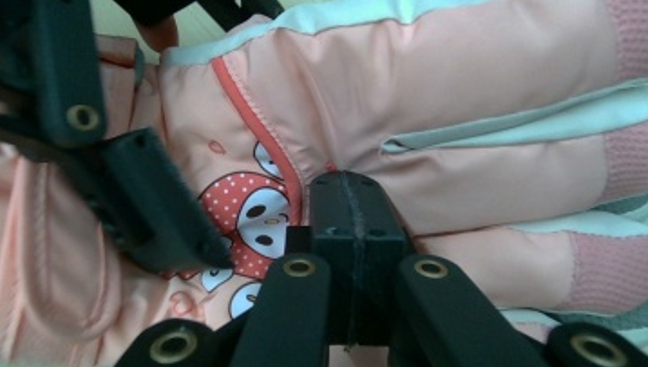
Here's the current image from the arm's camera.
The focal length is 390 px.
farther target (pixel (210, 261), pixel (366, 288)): pixel (210, 261)
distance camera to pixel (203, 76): 11.7 centimetres
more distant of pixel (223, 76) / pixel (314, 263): pixel (223, 76)
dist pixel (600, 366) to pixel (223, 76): 10.4 centimetres
